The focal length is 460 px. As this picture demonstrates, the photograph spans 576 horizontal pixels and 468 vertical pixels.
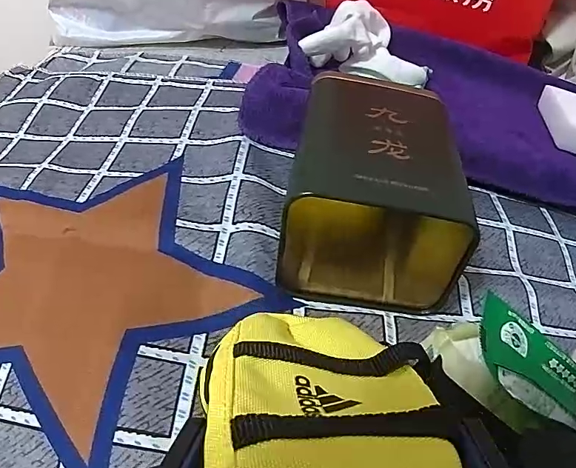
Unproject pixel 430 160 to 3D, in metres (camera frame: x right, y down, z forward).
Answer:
(0.063, -0.035, 0.197)

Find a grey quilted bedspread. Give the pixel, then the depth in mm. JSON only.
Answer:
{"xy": [45, 123], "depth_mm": 299}

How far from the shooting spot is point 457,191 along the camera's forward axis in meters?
0.18

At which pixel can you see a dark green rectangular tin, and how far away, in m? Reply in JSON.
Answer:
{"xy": [378, 197], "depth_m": 0.173}

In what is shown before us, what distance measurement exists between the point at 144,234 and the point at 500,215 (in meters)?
0.22

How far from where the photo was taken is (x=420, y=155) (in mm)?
198

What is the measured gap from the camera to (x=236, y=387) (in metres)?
0.10

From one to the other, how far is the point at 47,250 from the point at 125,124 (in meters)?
0.12

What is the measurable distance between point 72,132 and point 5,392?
19.5 cm

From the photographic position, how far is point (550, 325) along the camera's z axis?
0.709ft

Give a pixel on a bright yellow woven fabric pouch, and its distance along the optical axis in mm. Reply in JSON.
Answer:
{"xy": [323, 449], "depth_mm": 86}

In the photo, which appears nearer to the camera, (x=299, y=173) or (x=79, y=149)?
(x=299, y=173)

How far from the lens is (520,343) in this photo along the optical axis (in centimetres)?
16.9

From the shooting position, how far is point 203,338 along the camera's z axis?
0.621 ft

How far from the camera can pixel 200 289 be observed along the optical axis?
20.8 cm

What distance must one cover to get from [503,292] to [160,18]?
36.1 centimetres

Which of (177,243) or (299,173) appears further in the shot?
(177,243)

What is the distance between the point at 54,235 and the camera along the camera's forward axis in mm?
221

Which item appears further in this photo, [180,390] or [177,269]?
[177,269]

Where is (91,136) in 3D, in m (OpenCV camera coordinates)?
(-0.136, -0.071, 0.292)
